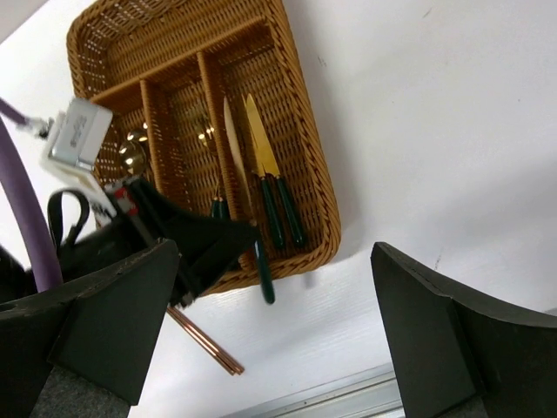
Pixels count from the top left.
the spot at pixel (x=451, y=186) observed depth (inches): 13.7
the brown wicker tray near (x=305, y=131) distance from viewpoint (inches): 13.3
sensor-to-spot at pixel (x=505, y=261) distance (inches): 12.9
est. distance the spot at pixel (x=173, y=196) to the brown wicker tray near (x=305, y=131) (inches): 7.1
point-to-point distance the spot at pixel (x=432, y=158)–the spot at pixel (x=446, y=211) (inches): 2.2
